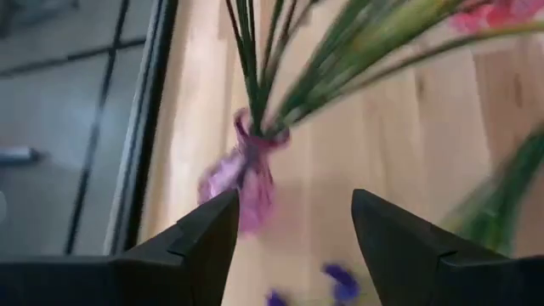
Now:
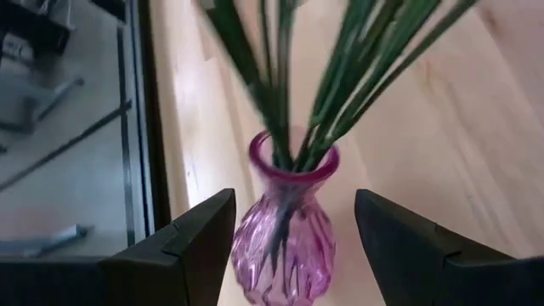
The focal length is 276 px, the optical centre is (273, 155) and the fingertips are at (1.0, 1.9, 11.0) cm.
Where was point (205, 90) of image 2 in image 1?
[210, 64]
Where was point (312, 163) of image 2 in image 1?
[273, 133]
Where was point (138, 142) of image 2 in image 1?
[140, 93]
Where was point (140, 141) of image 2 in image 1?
[143, 93]
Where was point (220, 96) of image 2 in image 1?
[221, 74]
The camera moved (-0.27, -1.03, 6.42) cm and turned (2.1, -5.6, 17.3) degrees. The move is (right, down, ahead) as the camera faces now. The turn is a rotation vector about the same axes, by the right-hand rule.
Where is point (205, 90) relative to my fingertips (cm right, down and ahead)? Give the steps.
Match in image 1: (210, 64)
Lens distortion: small
Corrected for the turn = (210, 64) rotated by (-2.1, 5.6, -17.3) degrees = (216, 95)
Parallax in x = 216 - 205 = 11 px
Pixels from centre = 216 - 273 = -57 px
Depth = (focal length * move right - pixels from centre * move ahead) / parallax = (276 * (-0.27) - (-57) * 6.42) / 11 = (-74.52 - (-365.94)) / 11 = 291.42 / 11 = 26.5 cm
Right of the camera = (x - centre x) * depth / focal length = (205 - 273) * 26.5 / 276 = -6.5 cm
Down from the camera = (y - centre y) * depth / focal length = (90 - 155) * 26.5 / 276 = -6.2 cm
Offset = (right, down, depth) - fingertips = (-6.5, -6.2, 26.5) - (1.0, 1.9, 11.0) = (-7.5, -8.1, 15.5) cm
Is that point where the fingertips would close? no
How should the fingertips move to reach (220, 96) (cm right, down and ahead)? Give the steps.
Match in image 1: (221, 74)
Lens distortion: small
Corrected for the turn = (221, 74) rotated by (-2.1, 5.6, -17.3) degrees = (229, 101)
Parallax in x = 229 - 220 = 9 px, too small to triangulate
Depth by eye ~ 25.3 cm
Right of the camera = (x - centre x) * depth / focal length = (220 - 273) * 25.3 / 276 = -4.9 cm
Down from the camera = (y - centre y) * depth / focal length = (96 - 155) * 25.3 / 276 = -5.4 cm
Offset = (right, down, depth) - fingertips = (-4.9, -5.4, 25.3) - (1.0, 1.9, 11.0) = (-5.9, -7.3, 14.3) cm
Is that point where the fingertips would close? no
